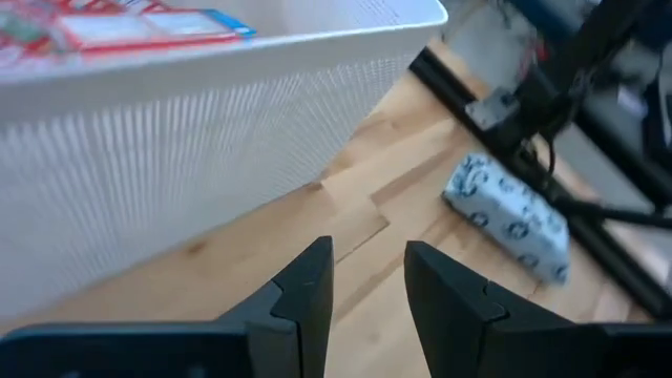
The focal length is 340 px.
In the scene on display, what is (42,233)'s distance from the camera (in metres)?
0.163

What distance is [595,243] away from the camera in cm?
52.8

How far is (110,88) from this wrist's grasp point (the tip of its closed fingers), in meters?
0.103

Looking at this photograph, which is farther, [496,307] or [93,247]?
[93,247]

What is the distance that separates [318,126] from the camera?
0.852ft

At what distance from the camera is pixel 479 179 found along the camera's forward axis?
461 mm

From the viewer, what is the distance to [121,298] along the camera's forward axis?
0.261 meters

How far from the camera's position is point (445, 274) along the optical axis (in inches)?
3.07

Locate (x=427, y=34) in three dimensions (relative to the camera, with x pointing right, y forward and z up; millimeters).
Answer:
(62, 237, 111)

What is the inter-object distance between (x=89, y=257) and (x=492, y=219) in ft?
1.418

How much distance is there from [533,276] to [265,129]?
0.429 metres

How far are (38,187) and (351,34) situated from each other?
157mm

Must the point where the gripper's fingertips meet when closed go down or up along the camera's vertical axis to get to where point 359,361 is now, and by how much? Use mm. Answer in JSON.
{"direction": "down", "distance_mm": 135}

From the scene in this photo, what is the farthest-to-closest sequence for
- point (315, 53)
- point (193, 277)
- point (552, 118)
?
point (552, 118) > point (193, 277) > point (315, 53)

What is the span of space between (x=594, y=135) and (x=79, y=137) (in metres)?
0.891

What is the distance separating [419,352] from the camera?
13.27 inches

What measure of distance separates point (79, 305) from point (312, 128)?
0.217 meters

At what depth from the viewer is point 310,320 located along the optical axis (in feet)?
0.215

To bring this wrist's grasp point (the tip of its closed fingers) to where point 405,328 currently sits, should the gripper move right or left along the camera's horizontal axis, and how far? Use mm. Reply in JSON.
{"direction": "right", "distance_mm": 58}

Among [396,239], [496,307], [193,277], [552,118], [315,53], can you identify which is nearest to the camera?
[496,307]

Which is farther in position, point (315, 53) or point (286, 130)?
point (286, 130)

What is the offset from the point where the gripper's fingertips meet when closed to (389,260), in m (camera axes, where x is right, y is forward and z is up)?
(0.046, 0.272, -0.057)

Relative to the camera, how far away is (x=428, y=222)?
1.436ft

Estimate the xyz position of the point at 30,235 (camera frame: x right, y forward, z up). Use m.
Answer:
(-0.146, 0.159, -0.020)

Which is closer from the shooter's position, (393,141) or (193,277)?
(193,277)

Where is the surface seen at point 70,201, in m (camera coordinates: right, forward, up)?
(-0.123, 0.154, -0.004)
